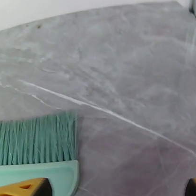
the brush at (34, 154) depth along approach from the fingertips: 3.5 inches
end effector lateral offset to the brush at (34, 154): 3.7 inches left
